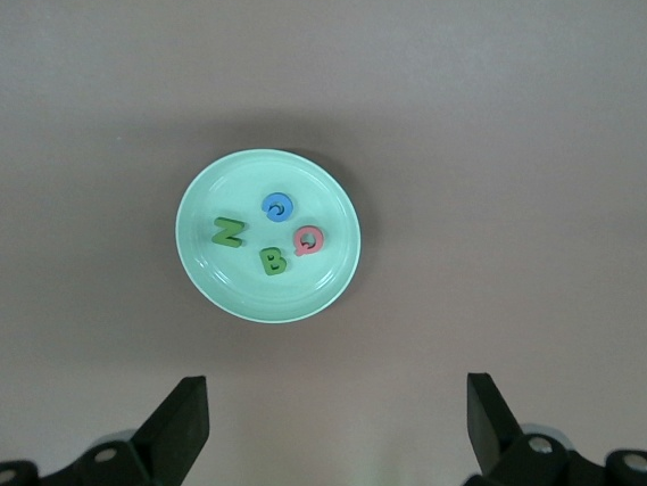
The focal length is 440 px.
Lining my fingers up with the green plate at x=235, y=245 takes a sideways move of 13.2 cm to the left.
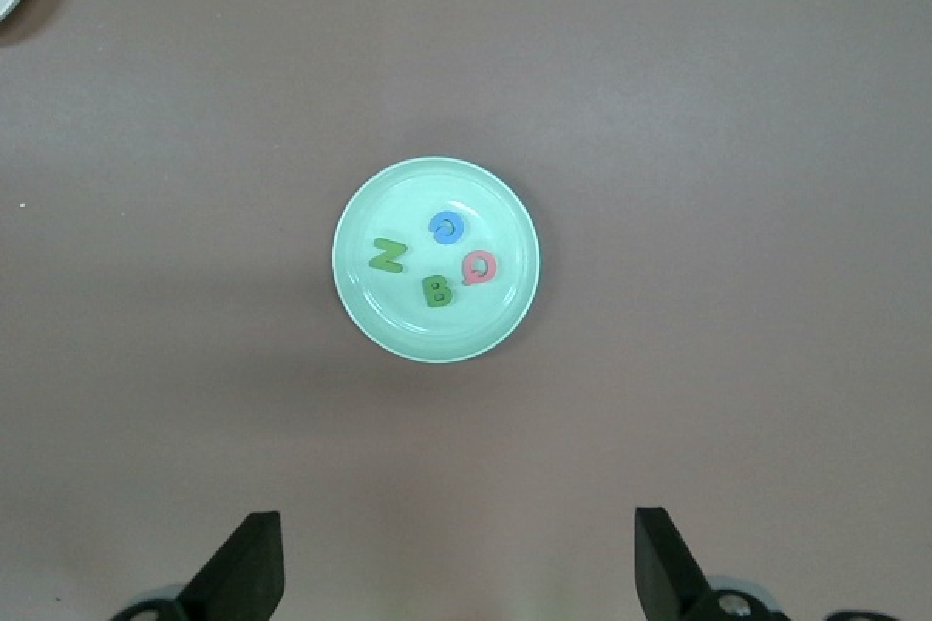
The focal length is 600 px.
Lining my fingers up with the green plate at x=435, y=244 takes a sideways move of 4.7 cm to the left.
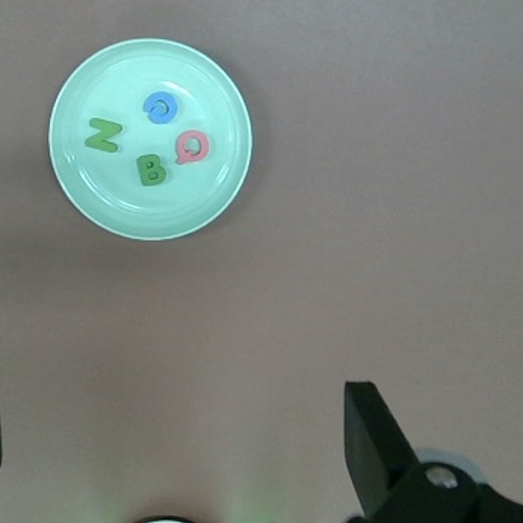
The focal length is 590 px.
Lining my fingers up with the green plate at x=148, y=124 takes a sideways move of 4.7 cm to the left.
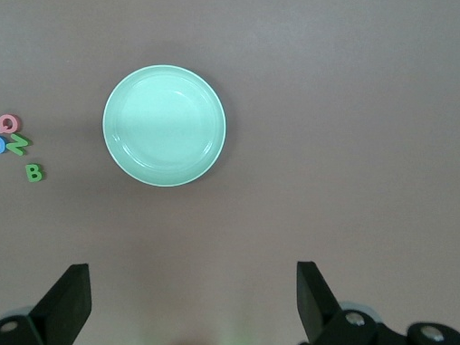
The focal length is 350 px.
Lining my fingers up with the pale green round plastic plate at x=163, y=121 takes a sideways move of 7.4 cm to the left.
